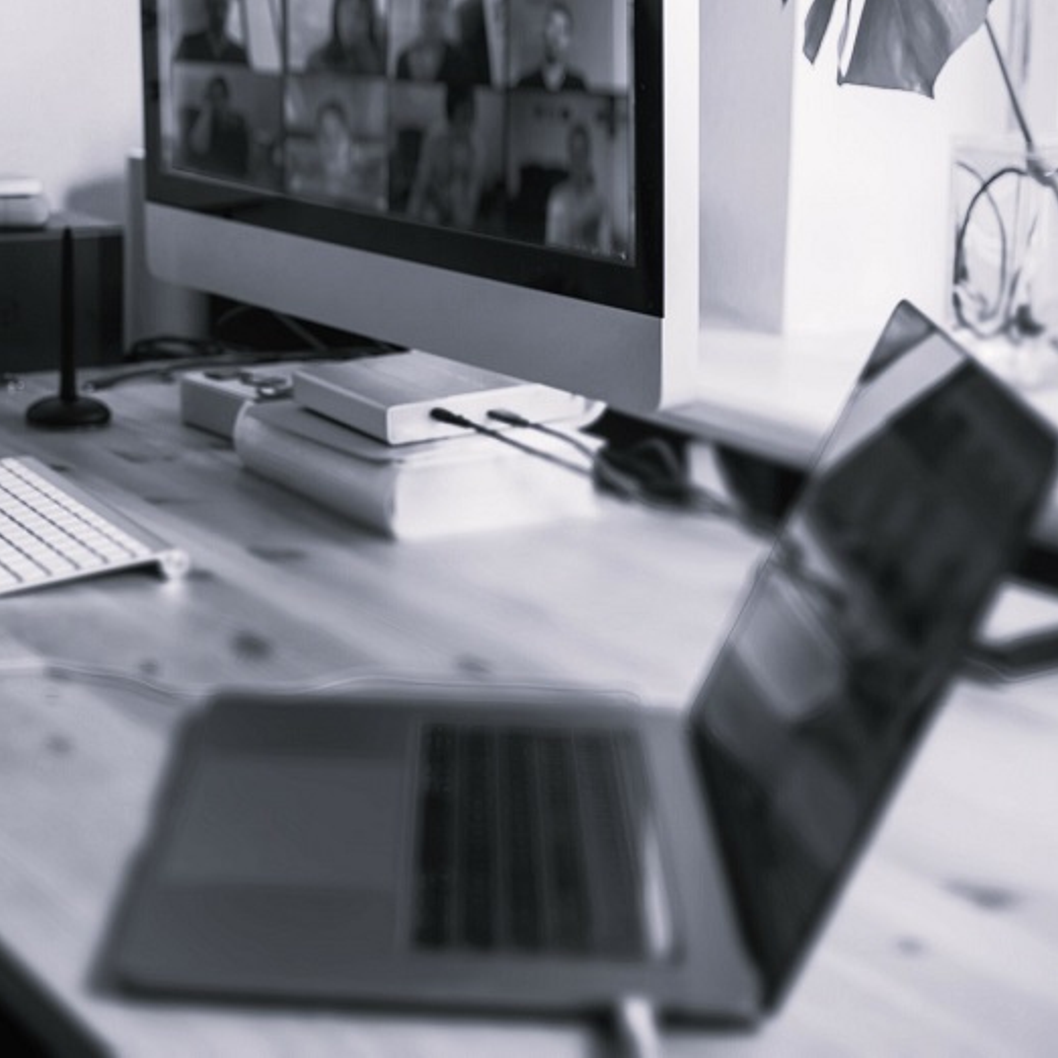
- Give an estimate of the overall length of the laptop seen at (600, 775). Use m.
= 0.46
